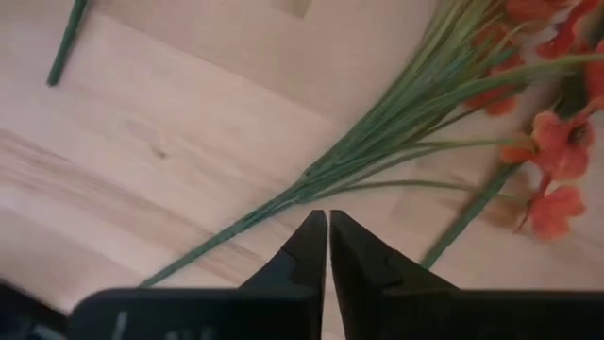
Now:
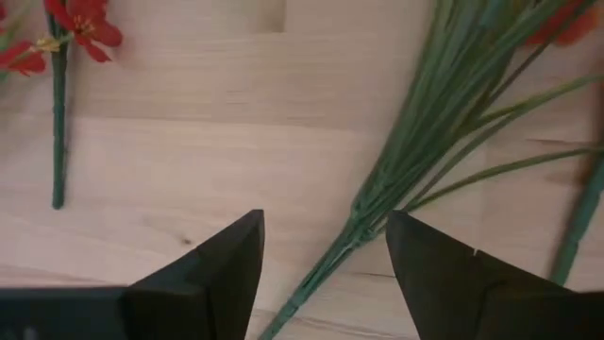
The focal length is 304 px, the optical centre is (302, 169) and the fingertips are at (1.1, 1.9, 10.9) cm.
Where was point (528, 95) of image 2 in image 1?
[449, 139]
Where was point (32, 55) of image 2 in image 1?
out of view
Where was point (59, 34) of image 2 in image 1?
out of view
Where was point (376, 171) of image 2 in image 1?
[330, 153]
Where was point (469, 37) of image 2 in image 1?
[427, 85]
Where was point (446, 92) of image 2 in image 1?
[397, 117]
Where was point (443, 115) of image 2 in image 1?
[389, 131]
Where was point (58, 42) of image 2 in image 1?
out of view
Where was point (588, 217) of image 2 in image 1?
[455, 236]
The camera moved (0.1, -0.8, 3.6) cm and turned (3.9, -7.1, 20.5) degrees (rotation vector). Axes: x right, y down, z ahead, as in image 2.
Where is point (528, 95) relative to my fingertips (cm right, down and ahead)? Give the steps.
Same point in image 1: (449, 139)
Lens distortion: small
Corrected for the turn = (449, 139) rotated by (-3.9, 7.1, -20.5) degrees = (478, 99)
Shift in x = 478 - 528 = -50 px
Pixels from centre = 478 - 302 = 176 px
Depth = (focal length × move right - pixels from centre × move ahead) / shift = (304 × 0.1 - 176 × 3.6) / (-50) = (30.4 - 633.6) / (-50) = -603.2 / (-50) = 12.1 cm
Right of the camera = (x - centre x) × depth / focal length = (528 - 302) × 12.1 / 304 = 9.0 cm
Down from the camera = (y - centre y) × depth / focal length = (95 - 169) × 12.1 / 304 = -2.9 cm
Offset = (right, down, depth) - fingertips = (9.0, -2.9, 12.1) - (1.1, 1.9, 10.9) = (7.9, -4.8, 1.2) cm
Between the fingers? no
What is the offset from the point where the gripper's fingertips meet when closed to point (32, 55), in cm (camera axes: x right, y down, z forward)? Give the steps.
Same point in image 1: out of view, so can't triangulate
Estimated depth ≈ 16.4 cm
Right of the camera ≈ -14.8 cm
Down from the camera ≈ -6.3 cm
Offset = (right, down, depth) - fingertips = (-14.8, -6.3, 16.4) - (1.1, 1.9, 10.9) = (-15.9, -8.2, 5.5) cm
Between the fingers? no
